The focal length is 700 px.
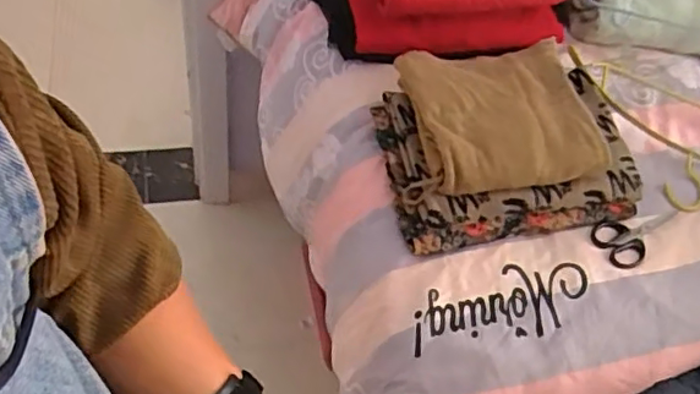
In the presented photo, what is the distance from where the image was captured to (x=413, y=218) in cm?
79.8

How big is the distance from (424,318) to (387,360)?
0.061 metres

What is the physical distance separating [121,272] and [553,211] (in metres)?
0.526

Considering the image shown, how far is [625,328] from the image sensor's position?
2.482ft

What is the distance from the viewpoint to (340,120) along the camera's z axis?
0.920m

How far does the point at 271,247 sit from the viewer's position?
1.555 m

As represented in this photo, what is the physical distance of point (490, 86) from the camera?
834mm

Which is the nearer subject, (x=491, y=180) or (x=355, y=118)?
(x=491, y=180)

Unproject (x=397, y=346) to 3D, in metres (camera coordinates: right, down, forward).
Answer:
(0.051, 0.163, 0.755)

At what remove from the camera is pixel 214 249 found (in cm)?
158.5

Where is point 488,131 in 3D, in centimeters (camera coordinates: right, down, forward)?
(15.3, -7.2, 77.7)

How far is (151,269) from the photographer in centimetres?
42.5

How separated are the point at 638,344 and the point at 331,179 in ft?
1.371

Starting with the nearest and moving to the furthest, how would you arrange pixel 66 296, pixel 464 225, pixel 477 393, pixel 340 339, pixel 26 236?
1. pixel 26 236
2. pixel 66 296
3. pixel 477 393
4. pixel 464 225
5. pixel 340 339

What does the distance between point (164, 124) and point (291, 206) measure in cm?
103.5

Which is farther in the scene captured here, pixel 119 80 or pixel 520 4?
pixel 119 80

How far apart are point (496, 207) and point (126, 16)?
1.454m

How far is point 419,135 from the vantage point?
0.804m

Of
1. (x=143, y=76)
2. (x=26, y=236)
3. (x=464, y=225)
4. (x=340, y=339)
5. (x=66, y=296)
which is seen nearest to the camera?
(x=26, y=236)

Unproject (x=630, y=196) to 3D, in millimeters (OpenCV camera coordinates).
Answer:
(321, 0, 806)

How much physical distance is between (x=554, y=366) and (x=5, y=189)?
0.629m

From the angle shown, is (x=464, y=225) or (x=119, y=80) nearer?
(x=464, y=225)

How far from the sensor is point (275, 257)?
1.555 metres
